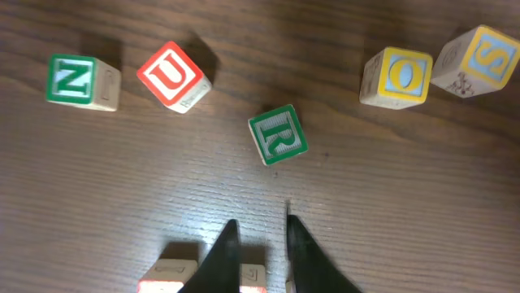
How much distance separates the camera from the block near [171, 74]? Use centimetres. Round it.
It's about 16 cm away.
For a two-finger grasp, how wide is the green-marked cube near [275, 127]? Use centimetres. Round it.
3 cm, roughly.
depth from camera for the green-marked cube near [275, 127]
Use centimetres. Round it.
Looks like 16 cm.
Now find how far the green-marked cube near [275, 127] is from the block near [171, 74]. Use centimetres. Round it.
approx 7 cm
